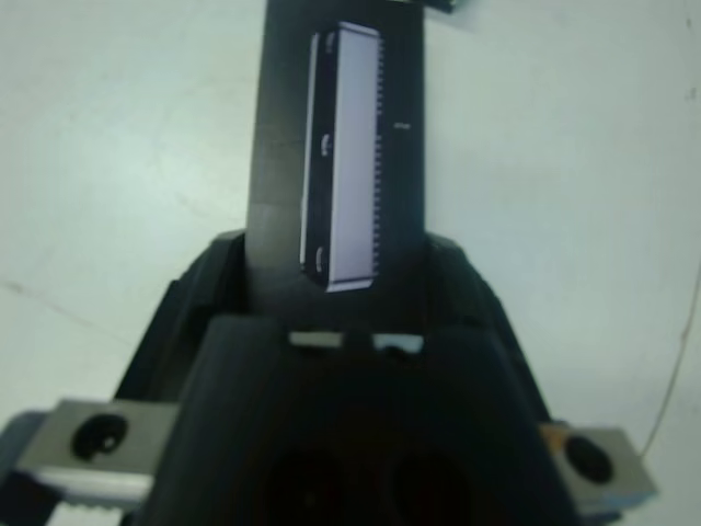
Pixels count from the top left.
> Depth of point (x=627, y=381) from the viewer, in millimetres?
131 millimetres
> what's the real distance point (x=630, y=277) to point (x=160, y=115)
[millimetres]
202 millimetres
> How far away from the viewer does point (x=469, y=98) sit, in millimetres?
138 millimetres
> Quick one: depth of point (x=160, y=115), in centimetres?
12.0 centimetres
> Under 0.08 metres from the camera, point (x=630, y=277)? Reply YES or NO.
NO
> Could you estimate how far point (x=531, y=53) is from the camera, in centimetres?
14.6 centimetres
